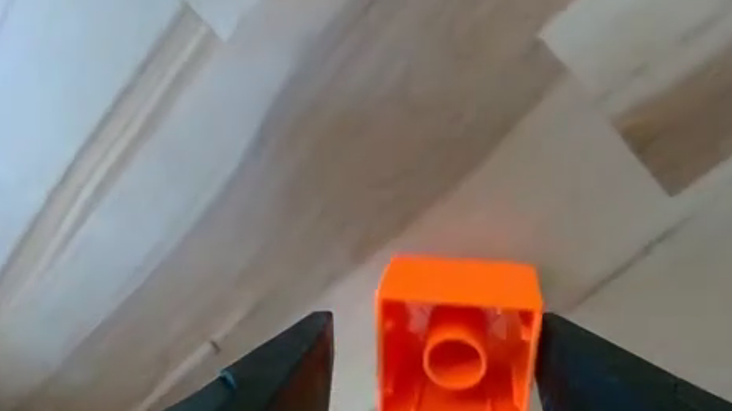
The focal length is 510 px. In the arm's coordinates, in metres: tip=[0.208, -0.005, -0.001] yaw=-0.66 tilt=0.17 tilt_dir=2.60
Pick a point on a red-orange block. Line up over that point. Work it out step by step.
Red-orange block: at (457, 345)
Spot straight below the gripper: (441, 339)
Gap right in the picture ≈ 0.003 m
Gap up in the picture ≈ -0.003 m
Picture right, in the arm's axes = (cos(yaw), sin(yaw)) = (cos(-0.66), sin(-0.66)) = (0.790, -0.613)
Picture up, in the arm's axes = (-sin(yaw), cos(yaw)) = (0.613, 0.790)
Move = gap right * picture right + gap up * picture up = 0.003 * (0.790, -0.613) + (-0.003) * (0.613, 0.790) = (0.001, -0.004) m
Target = tip + move = (0.208, -0.005) + (0.001, -0.004) = (0.209, -0.009) m
Length of the move = sqrt(0.001^2 + (-0.004)^2) = 0.004 m
Already lined up (within 0.02 m)? 0.004 < 0.02, so yes
